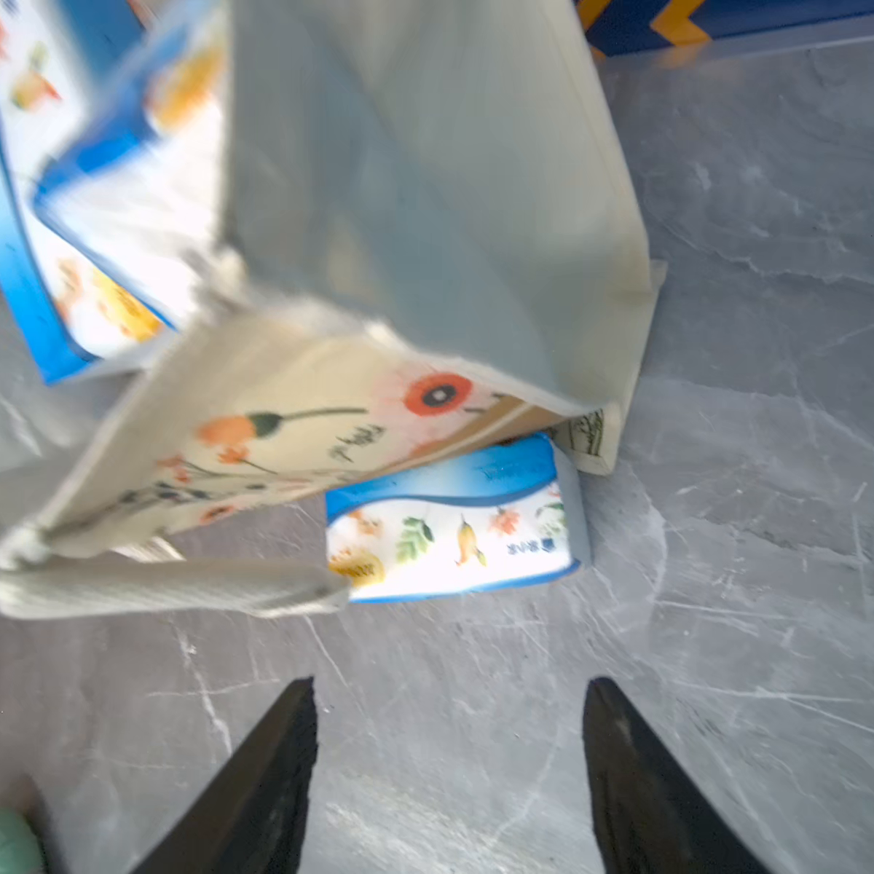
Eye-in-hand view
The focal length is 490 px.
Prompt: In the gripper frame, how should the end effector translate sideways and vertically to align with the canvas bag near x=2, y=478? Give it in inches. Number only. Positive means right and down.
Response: -7.6, 0.9

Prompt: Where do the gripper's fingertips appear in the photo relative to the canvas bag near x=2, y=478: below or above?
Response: below

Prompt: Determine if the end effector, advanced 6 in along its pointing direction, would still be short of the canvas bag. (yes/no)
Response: no

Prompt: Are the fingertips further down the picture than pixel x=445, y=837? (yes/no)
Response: no

